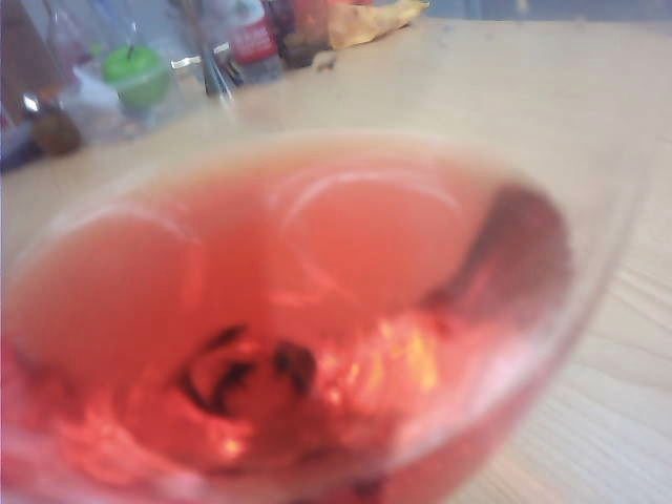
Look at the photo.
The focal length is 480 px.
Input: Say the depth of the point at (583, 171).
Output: Approx. 326 mm
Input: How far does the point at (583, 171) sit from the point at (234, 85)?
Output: Approx. 600 mm
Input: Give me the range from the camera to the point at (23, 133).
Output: Approx. 688 mm
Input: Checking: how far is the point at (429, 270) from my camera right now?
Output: Approx. 279 mm
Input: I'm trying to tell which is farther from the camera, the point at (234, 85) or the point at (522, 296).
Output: The point at (234, 85)
